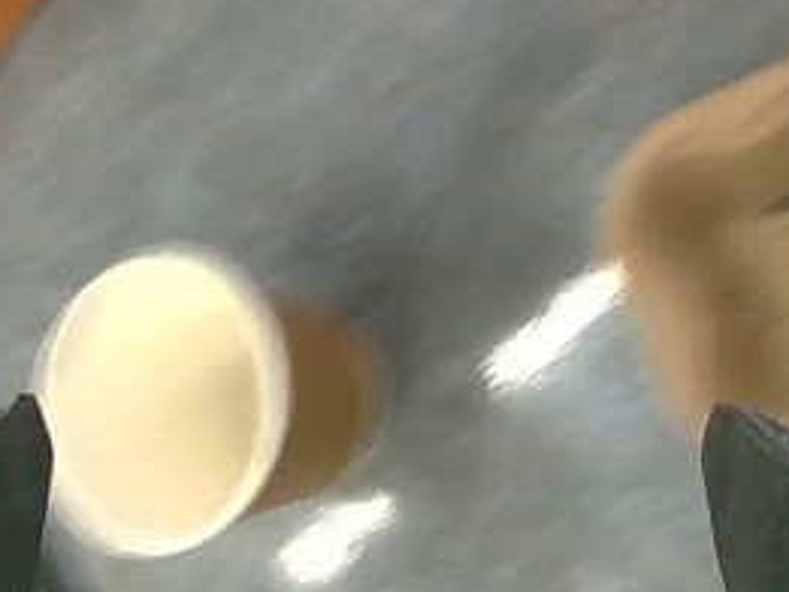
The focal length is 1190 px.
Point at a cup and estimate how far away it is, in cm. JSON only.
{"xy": [204, 403], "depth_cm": 34.3}
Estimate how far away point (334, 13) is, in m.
0.448
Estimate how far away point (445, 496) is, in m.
0.404
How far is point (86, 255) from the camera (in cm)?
48.7
